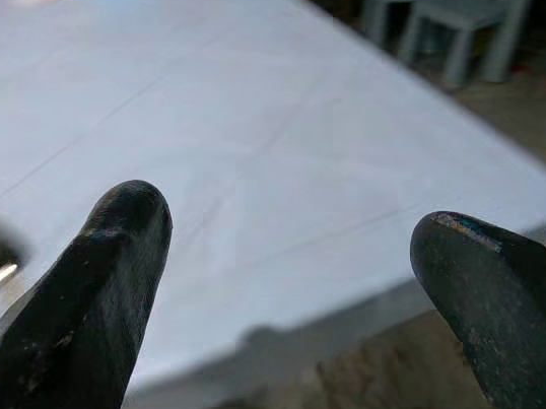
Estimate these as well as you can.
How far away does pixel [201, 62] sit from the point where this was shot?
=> around 13.5 in
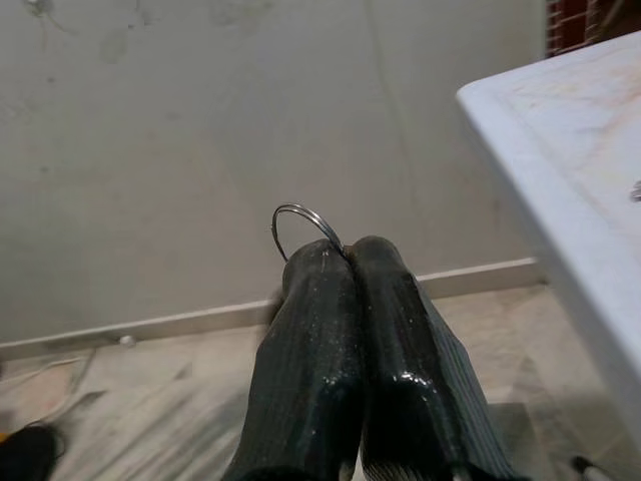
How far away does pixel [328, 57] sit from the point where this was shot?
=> around 32.3 in
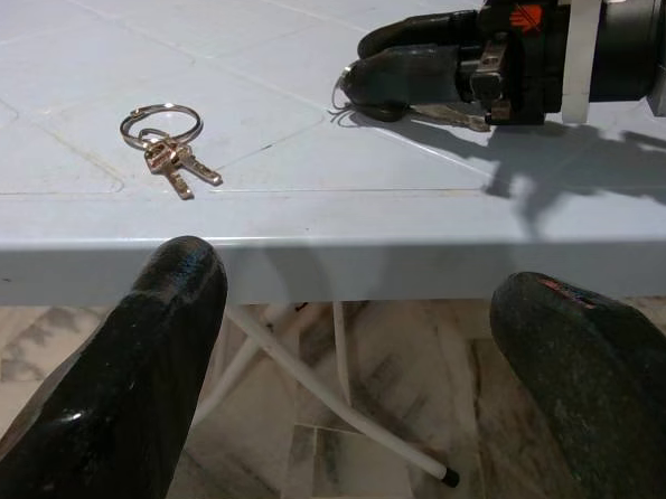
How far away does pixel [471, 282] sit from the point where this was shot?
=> around 7.7 in
